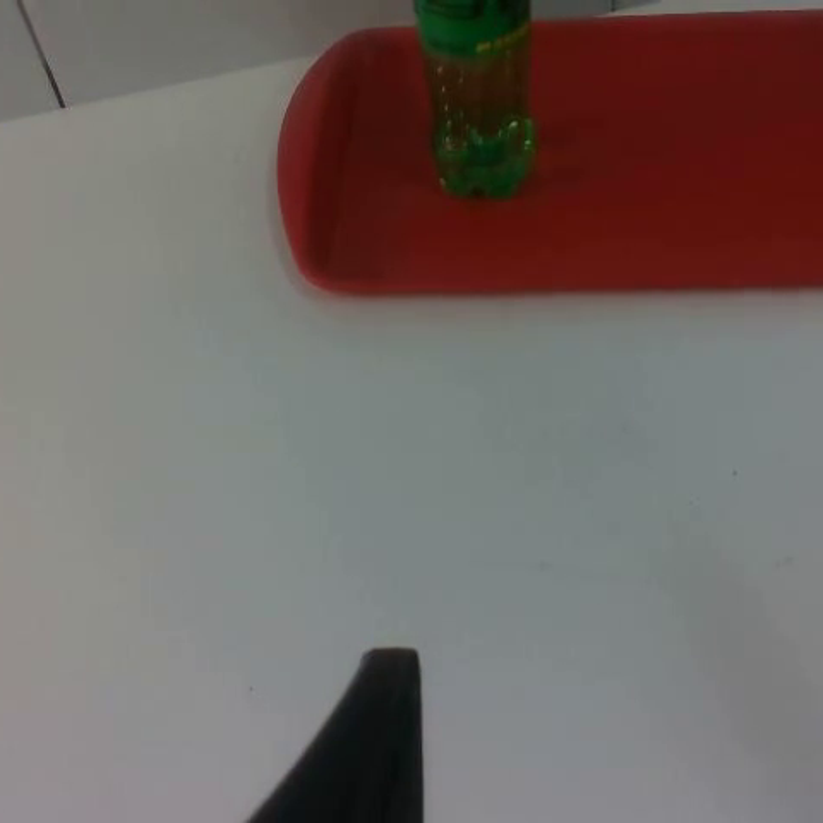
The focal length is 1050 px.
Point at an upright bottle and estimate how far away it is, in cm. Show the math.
Location: (477, 105)
Opposite edges: (431, 100), (528, 96)
Apparent span = sqrt((528 - 431)^2 + (100 - 96)^2) = 97 px
Real span ≈ 5.4 cm
Distance from the camera = focal length * real span / apparent span = 1050 * 5.4 / 97 = 58.5 cm
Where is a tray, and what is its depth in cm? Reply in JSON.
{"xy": [717, 222], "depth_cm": 58.6}
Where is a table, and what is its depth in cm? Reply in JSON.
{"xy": [151, 427], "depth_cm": 52.8}
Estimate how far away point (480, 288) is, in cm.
56.6
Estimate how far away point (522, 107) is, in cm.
58.9
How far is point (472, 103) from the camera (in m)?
0.567
